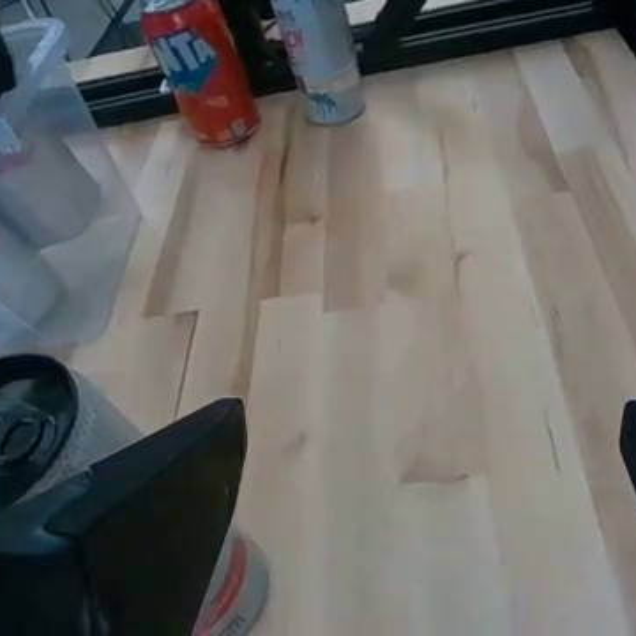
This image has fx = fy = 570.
how far from the silver can at [36, 186] are the gripper tips right now
[inches] Tell me briefly.
About 14.3 in.
